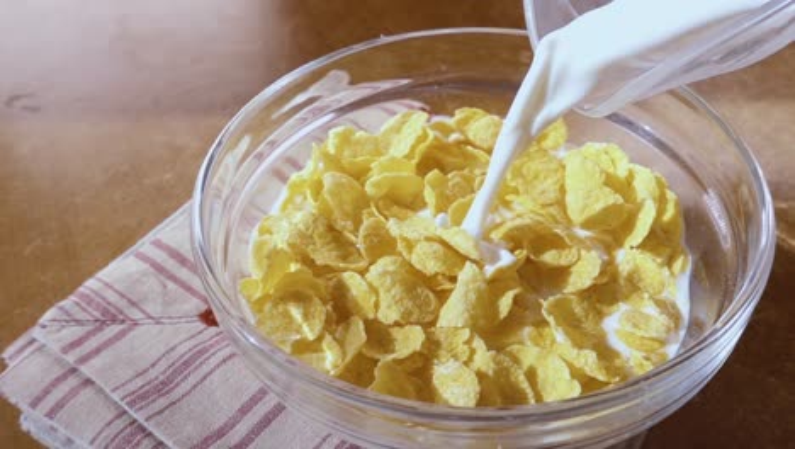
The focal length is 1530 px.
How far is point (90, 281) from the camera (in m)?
0.517
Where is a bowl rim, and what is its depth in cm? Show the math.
Position in the image: (440, 410)
Edge pixels: (196, 247), (761, 288)
Apparent size = √((761 - 196)² + (288 - 247)²) = 566 px
Physical size ≈ 16.3 cm
Distance from the camera = focal length · physical size / apparent size = 1530 · 16.3 / 566 = 44.1 cm
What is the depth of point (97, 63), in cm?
63.2
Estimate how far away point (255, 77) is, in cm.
62.6
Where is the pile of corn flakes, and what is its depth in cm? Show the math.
Position in the image: (432, 279)
Edge pixels: (252, 255), (680, 272)
Apparent size = √((680 - 252)² + (272 - 255)²) = 428 px
Physical size ≈ 13.6 cm
Distance from the camera = focal length · physical size / apparent size = 1530 · 13.6 / 428 = 48.6 cm
